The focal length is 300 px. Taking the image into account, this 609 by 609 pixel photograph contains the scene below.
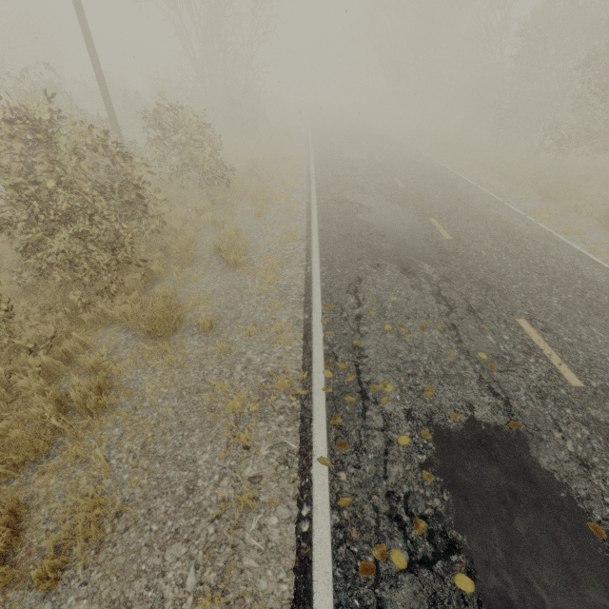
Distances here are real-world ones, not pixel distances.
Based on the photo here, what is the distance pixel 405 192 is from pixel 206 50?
1875cm

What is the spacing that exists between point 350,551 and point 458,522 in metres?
1.08

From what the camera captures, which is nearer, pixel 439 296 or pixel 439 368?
pixel 439 368

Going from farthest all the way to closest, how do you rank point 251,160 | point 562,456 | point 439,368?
point 251,160 → point 439,368 → point 562,456

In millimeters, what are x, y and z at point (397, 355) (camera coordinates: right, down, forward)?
(1438, 789, 4719)

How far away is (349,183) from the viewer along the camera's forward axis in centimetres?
1264

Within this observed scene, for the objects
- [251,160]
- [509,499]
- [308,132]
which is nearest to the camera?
[509,499]

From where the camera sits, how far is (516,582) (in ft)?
8.45

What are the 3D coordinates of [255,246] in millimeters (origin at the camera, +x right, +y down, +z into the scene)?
(-1310, -1539, 8141)

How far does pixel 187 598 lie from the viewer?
2613 mm

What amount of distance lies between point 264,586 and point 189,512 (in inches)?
39.4

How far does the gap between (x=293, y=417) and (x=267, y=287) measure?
321 centimetres

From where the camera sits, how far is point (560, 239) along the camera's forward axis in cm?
882

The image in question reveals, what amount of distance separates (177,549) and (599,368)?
601 centimetres

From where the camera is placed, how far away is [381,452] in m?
3.49

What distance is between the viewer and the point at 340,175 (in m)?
13.7

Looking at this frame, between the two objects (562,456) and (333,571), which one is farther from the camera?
(562,456)

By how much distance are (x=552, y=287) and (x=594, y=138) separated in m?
13.9

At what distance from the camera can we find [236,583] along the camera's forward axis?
269 centimetres

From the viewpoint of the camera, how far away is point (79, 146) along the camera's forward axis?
595 centimetres

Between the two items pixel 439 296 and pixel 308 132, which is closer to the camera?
pixel 439 296

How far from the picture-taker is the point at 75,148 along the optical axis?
6.60 meters

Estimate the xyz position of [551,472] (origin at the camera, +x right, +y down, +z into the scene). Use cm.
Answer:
(268, 182, 330)
